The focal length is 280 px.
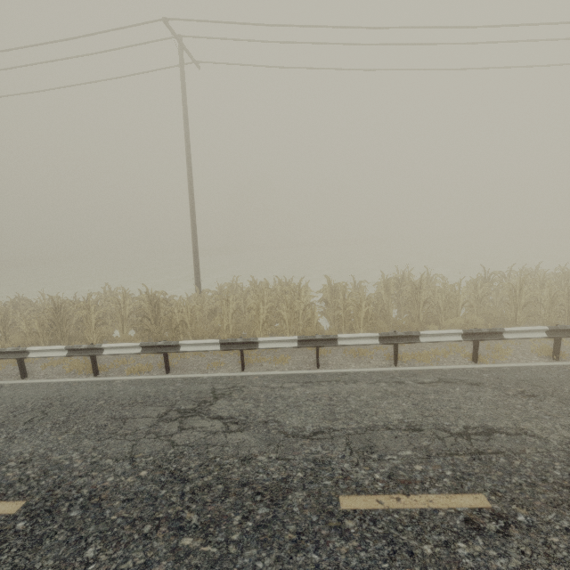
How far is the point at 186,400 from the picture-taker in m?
6.00

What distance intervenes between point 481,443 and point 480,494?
104 cm

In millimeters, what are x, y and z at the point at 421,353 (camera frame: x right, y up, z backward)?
(3909, -1948, -8148)

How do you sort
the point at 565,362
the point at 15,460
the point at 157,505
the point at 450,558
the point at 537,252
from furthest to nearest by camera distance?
1. the point at 537,252
2. the point at 565,362
3. the point at 15,460
4. the point at 157,505
5. the point at 450,558

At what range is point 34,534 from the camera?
10.9 feet

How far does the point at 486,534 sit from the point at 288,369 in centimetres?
496

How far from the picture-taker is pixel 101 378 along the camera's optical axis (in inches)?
288

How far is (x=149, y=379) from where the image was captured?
7.10 metres

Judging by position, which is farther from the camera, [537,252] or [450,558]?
[537,252]

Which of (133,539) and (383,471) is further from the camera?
(383,471)

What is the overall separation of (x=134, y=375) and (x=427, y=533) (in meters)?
7.22

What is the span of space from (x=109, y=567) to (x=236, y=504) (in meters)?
1.36

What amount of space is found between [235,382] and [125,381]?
9.28 feet

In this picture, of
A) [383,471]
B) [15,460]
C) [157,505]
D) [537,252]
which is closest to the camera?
[157,505]

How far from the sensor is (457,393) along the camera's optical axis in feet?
18.8

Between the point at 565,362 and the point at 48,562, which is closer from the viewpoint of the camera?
the point at 48,562

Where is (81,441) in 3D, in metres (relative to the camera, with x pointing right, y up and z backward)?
(-3.47, -2.67, -4.86)

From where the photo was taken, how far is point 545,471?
3.78 m

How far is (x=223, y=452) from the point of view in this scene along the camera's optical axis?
14.5 ft

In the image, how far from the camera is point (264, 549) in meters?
3.04

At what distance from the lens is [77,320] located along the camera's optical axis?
11.4 m
